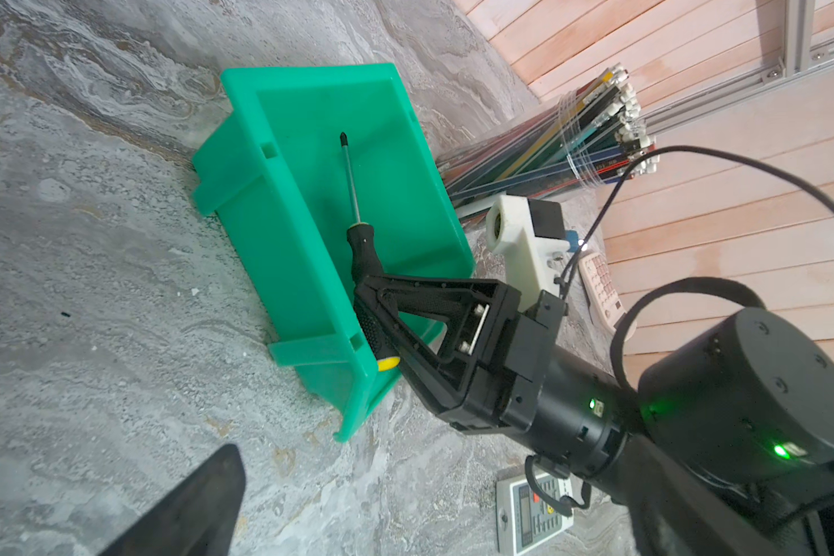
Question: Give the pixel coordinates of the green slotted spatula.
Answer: Green slotted spatula not visible.

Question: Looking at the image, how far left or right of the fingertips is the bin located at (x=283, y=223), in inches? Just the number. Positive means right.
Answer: -2.8

